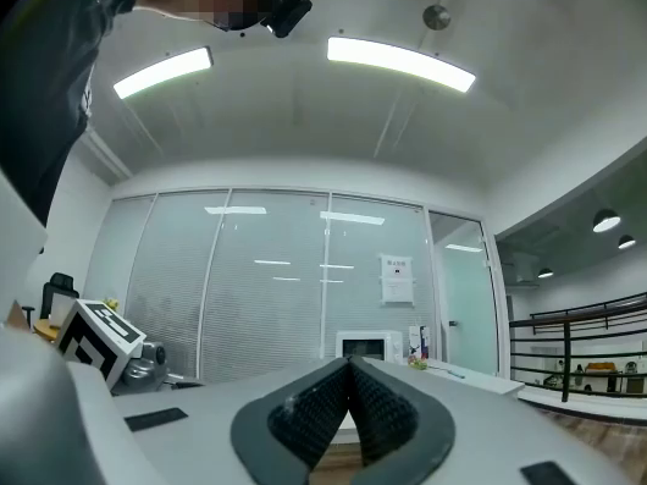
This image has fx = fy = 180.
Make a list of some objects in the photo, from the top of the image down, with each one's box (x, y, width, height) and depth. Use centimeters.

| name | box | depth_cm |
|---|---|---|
| white paper sign | [381, 254, 33, 49] | 172.6 |
| white box | [408, 326, 13, 33] | 142.0 |

